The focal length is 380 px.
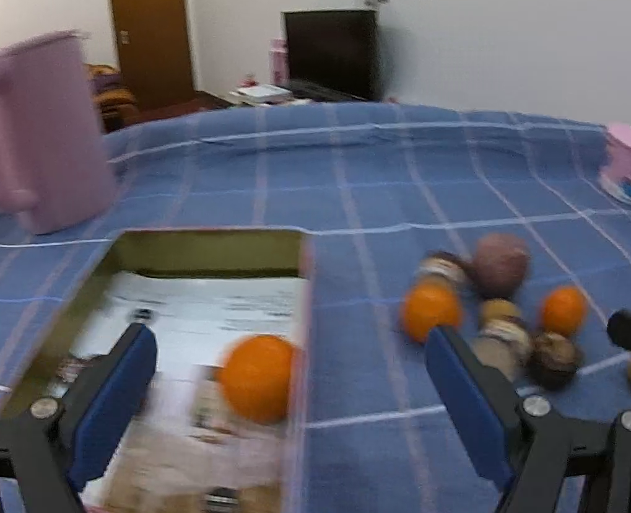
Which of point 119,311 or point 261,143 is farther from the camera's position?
point 261,143

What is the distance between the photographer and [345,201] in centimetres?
38.4

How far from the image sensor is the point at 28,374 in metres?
0.154

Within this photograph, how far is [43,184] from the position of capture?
320 mm

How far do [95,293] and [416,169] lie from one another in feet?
1.206

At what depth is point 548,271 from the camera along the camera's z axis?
0.283 metres

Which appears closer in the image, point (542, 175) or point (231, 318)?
point (231, 318)

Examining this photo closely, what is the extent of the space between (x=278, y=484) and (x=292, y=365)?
6.1cm

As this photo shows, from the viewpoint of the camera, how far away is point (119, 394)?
8.2 cm

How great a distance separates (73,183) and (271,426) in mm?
334

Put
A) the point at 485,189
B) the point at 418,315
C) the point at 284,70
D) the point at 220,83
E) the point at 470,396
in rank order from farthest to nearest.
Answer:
the point at 220,83 > the point at 284,70 > the point at 485,189 > the point at 418,315 > the point at 470,396

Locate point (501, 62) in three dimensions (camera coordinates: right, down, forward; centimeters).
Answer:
(69.6, -68.6, 112.7)

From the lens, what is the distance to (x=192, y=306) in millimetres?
261

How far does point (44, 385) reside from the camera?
169 millimetres

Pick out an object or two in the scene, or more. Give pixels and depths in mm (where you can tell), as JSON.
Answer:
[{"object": "purple passion fruit", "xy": [502, 263], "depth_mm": 237}, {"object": "pink kettle", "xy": [36, 150], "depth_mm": 300}, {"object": "orange", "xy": [257, 385], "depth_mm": 171}, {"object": "pink-rimmed metal tray", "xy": [304, 298]}]

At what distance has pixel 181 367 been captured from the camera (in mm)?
217

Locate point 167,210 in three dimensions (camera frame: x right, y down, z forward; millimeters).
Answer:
(-156, -47, 377)

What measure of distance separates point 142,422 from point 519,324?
0.735 ft
